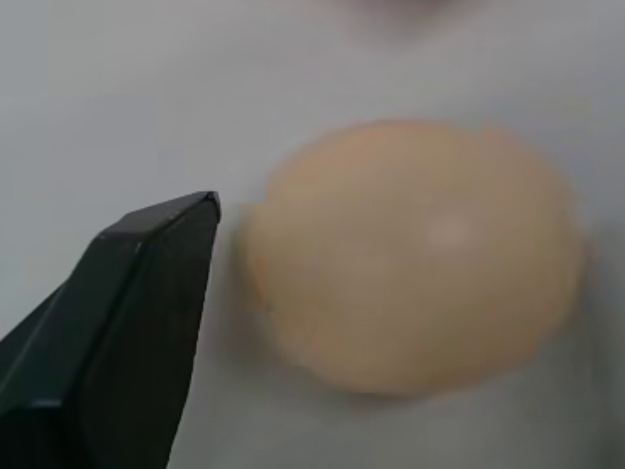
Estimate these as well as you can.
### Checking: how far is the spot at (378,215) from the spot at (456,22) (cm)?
about 6 centimetres

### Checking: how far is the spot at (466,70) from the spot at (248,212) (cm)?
about 5 centimetres

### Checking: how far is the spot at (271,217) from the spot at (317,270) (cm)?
about 1 centimetre

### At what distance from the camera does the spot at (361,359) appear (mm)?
about 96 millimetres

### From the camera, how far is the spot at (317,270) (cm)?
about 10 centimetres

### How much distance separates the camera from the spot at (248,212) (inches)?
about 4 inches

